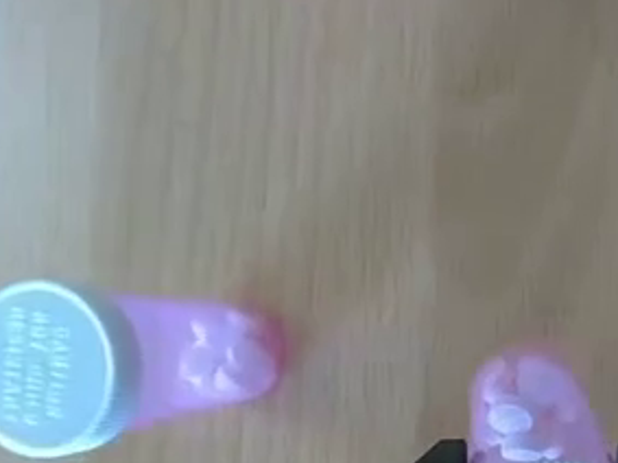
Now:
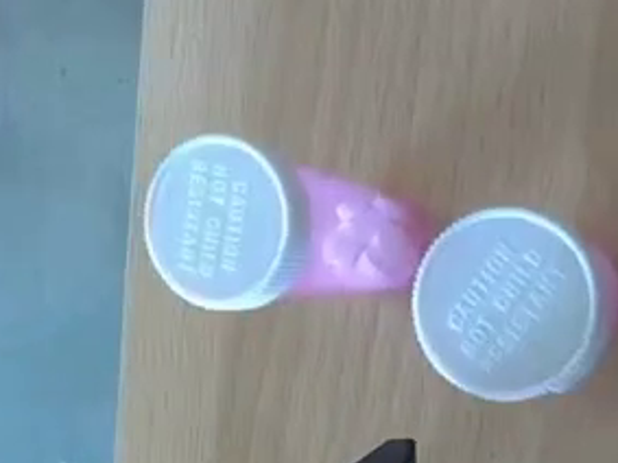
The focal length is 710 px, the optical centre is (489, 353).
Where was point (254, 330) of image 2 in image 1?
[115, 455]
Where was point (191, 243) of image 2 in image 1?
[13, 391]
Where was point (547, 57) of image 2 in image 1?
[390, 166]
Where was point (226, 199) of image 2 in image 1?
[48, 346]
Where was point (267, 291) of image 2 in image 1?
[100, 433]
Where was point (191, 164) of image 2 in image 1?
[8, 312]
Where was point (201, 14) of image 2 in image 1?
[44, 133]
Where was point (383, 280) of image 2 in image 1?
[241, 393]
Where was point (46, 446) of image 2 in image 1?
out of view
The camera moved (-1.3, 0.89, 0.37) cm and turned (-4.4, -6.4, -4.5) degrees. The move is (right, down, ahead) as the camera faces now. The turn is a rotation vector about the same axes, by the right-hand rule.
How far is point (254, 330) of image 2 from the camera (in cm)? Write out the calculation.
In image 1: (115, 455)
Lens distortion: small
With the camera's turn undone = (115, 455) rotated by (4.4, 6.4, 4.5) degrees = (209, 371)
Shift in x = 209 - 254 = -45 px
Pixels from centre = 209 - 489 = -280 px
Depth = (focal length * move right - pixels from centre * move ahead) / shift = (710 * (-1.3) - (-280) * 0.37) / (-45) = (-923 - (-103.6)) / (-45) = -819.4 / (-45) = 18.2 cm
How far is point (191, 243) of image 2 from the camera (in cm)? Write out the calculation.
In image 1: (13, 391)
Lens distortion: too large to triangulate
Estimated depth ≈ 10.7 cm
